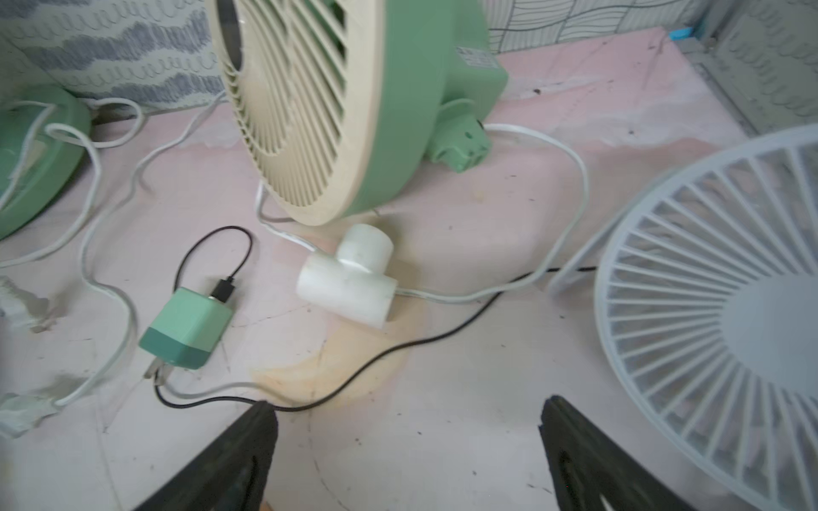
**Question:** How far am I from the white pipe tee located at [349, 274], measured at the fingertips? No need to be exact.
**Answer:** 4 in

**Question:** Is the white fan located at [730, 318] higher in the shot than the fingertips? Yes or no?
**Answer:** Yes

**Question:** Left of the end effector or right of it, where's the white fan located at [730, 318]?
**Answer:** Right

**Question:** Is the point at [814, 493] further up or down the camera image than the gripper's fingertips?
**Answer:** Down

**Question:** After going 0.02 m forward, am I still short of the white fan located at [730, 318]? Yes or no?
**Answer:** Yes

